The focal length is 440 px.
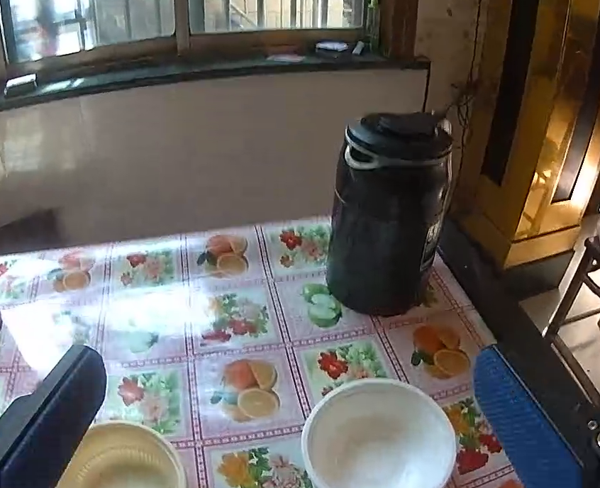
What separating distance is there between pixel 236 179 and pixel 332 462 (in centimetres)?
106.5

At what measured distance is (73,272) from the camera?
622 mm

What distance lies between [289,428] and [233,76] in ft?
3.282

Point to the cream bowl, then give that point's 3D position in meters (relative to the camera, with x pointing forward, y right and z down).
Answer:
[119,486], at (0.373, -0.182, 0.251)

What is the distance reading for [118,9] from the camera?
1.109 meters

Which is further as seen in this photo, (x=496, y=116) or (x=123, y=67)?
(x=496, y=116)

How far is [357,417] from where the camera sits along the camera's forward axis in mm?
436

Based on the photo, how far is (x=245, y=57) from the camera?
1.208m

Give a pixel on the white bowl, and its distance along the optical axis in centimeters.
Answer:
[379, 447], 42.9 centimeters

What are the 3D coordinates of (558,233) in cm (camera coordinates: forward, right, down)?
(147.9, 99.7, -2.7)

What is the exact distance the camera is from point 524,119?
4.084 ft

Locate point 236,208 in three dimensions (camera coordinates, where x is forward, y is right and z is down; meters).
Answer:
(1.419, -0.207, -0.117)

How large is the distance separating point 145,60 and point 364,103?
2.276ft

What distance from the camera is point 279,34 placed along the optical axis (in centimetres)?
123.3

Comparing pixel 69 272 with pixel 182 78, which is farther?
pixel 182 78

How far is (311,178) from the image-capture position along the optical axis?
143.4cm

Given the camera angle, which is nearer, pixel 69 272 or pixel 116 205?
pixel 69 272

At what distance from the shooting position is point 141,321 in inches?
22.05

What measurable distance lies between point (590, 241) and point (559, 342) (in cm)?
45.6
